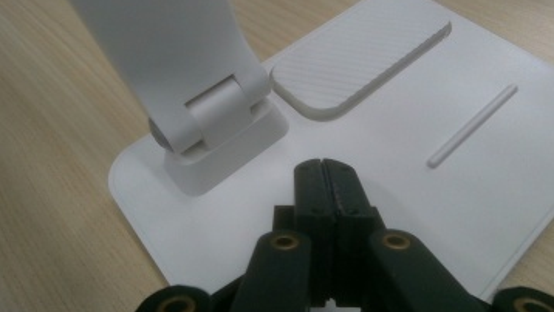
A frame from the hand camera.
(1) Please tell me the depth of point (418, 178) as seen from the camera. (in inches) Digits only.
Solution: 4.6
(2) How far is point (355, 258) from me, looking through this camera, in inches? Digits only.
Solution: 2.9
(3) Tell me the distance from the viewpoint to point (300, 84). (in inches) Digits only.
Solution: 5.5
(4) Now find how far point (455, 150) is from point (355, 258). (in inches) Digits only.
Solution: 2.9
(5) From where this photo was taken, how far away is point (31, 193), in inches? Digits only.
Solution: 5.9
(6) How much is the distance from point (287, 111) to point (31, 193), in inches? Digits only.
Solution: 4.6
